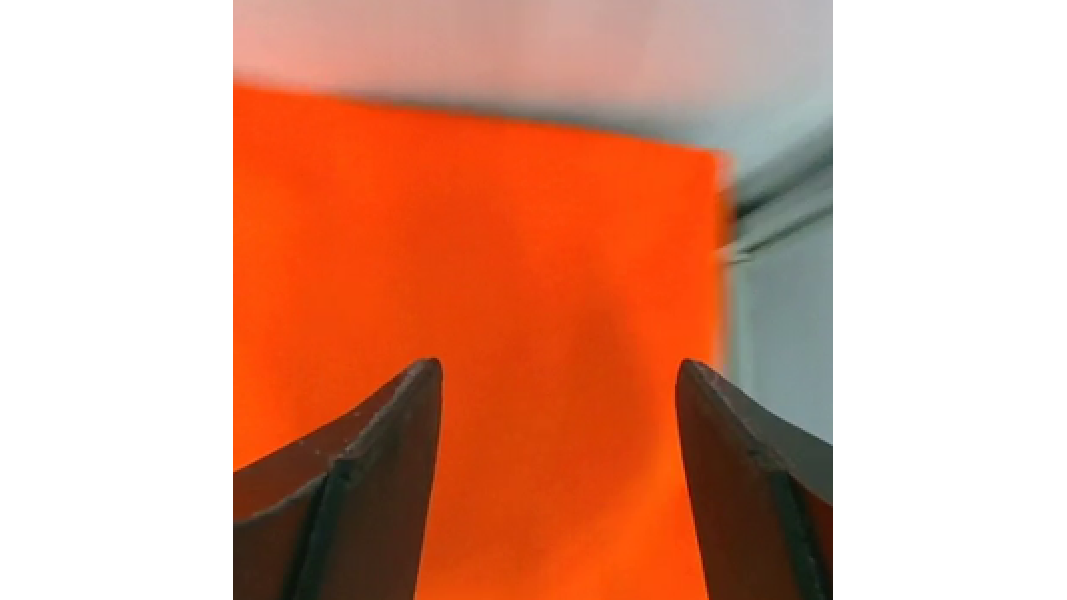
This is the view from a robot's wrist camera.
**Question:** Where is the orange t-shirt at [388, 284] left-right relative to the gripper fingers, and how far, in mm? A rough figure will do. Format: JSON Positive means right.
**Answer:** {"right_mm": -56}

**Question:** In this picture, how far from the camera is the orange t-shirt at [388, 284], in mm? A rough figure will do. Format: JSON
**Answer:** {"result_mm": 220}

